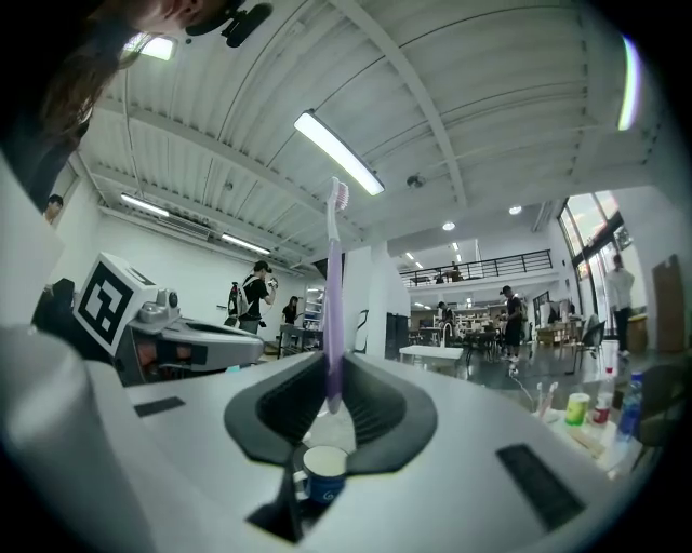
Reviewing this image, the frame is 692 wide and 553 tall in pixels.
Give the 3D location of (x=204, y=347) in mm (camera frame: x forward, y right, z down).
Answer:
(118, -122, 66)

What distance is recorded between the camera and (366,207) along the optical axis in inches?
98.68

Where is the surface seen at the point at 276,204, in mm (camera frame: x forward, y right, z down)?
(2551, -1052, -1207)

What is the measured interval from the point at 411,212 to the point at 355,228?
1.042 meters

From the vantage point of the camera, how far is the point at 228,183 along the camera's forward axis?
79.54 inches

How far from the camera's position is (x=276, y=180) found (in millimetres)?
1897

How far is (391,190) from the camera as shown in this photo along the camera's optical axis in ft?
6.824

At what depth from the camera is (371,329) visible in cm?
249.6

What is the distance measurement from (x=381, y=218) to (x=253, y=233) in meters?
2.603

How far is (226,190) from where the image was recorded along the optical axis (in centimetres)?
217.4

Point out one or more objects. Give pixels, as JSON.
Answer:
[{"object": "toothbrush", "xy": [334, 282]}, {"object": "cup", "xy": [324, 469]}]

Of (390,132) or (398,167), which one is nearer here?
(390,132)

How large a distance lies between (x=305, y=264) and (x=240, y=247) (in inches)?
77.54

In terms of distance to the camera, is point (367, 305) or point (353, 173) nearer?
point (353, 173)

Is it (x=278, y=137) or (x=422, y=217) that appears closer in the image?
(x=278, y=137)

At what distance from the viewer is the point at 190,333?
118 mm

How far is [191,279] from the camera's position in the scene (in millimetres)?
3589

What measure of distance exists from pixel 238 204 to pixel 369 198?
2264 mm
